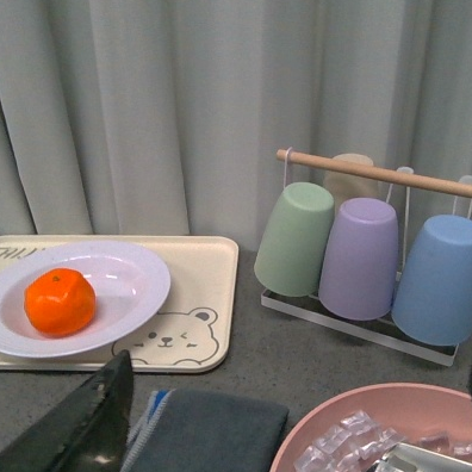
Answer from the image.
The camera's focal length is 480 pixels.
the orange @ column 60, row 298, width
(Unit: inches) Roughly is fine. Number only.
3

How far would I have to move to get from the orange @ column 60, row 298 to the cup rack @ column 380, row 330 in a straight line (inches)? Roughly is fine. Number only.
14

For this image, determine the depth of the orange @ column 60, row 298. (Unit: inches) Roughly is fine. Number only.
20

